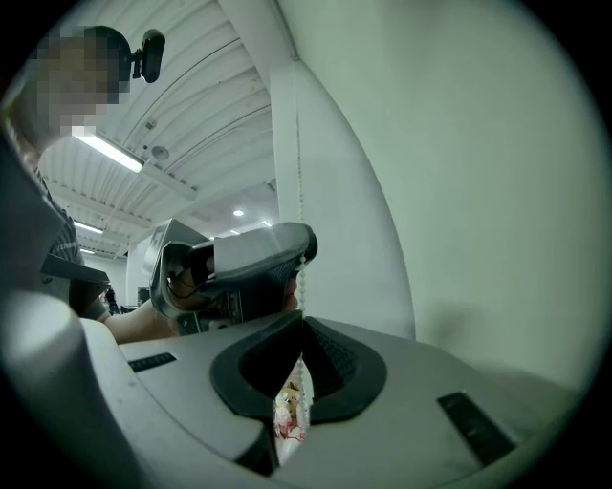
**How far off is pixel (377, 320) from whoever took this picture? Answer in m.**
0.218 m

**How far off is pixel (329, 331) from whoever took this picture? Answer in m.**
0.079 m

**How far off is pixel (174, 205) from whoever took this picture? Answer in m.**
2.005 m

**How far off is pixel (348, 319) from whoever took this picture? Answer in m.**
0.230 m

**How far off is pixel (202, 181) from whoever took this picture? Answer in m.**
1.816 m

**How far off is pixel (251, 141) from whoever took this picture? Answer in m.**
1.409 m

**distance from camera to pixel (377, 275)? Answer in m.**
0.232 m

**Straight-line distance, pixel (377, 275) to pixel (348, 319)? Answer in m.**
0.092 m

